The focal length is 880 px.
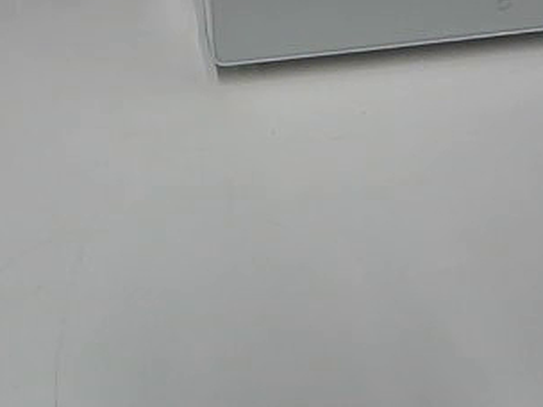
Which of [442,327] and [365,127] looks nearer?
[442,327]

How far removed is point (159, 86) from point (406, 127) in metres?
0.15

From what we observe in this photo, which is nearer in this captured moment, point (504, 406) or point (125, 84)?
point (504, 406)

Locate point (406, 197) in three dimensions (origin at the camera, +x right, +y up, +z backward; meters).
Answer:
(0.074, 0.003, -0.484)

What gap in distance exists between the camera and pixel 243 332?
0.43 m

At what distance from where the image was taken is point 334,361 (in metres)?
0.42

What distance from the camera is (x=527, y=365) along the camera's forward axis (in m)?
0.42

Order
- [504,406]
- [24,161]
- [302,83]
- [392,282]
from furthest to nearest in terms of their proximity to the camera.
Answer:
[302,83]
[24,161]
[392,282]
[504,406]

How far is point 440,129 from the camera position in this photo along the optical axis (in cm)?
51.7

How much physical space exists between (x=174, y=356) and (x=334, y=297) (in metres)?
0.09

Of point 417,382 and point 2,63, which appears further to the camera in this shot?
point 2,63

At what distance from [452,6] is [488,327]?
0.658 ft

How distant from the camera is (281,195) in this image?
0.49m

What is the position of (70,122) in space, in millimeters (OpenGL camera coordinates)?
(-121, 49, -527)

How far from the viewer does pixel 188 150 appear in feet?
1.67

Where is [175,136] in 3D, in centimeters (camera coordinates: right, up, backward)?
(-5.6, 4.0, -51.8)

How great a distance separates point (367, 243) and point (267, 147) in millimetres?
88

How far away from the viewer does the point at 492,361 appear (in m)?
0.42

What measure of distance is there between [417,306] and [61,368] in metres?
0.17

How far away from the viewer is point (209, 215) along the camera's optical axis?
47.9 cm

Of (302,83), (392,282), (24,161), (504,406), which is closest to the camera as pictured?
(504,406)

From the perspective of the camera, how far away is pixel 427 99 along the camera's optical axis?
1.749 feet
